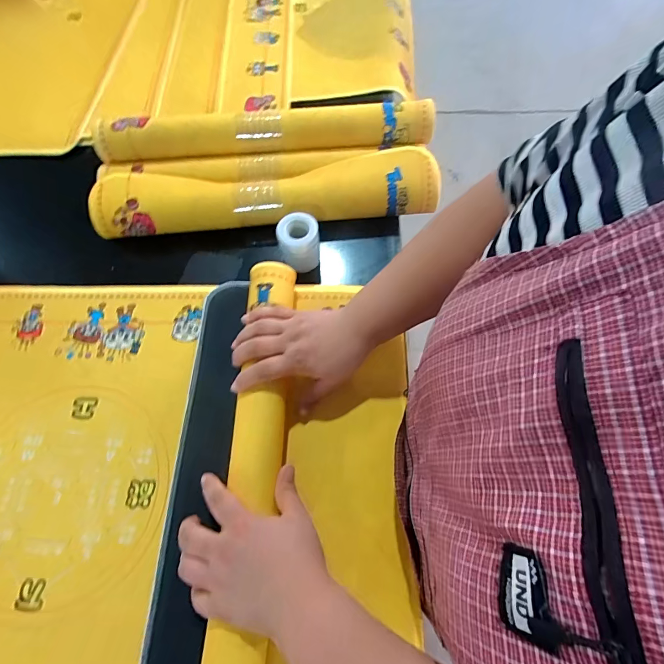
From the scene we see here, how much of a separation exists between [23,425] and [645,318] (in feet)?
1.975

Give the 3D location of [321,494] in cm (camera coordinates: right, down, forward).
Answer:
(-1.2, 18.8, 41.7)

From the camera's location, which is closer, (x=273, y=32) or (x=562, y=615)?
(x=562, y=615)

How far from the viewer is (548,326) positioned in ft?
0.629

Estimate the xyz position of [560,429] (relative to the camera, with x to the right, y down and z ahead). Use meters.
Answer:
(0.108, 0.046, 0.171)

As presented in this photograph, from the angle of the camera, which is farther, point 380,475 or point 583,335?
point 380,475

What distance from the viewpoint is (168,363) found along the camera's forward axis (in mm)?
475

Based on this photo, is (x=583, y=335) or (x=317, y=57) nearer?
(x=583, y=335)

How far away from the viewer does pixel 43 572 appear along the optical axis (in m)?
0.386

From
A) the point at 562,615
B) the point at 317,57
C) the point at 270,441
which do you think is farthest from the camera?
the point at 317,57

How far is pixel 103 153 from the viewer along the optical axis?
0.557 m

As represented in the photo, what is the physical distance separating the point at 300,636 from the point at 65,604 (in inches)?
10.98

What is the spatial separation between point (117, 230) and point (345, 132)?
37.5 centimetres

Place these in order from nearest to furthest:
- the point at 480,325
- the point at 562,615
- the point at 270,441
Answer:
the point at 562,615, the point at 480,325, the point at 270,441

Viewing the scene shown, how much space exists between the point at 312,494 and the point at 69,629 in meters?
0.271

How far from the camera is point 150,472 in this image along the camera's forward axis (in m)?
0.419

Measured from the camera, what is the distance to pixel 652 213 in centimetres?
16.5

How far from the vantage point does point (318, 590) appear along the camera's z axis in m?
0.287

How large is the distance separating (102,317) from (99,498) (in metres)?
0.235

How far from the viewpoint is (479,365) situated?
223 millimetres

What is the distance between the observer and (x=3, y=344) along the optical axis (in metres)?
0.495

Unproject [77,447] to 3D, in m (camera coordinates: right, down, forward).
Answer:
(-0.304, 0.138, 0.434)

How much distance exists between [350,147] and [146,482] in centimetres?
54.2
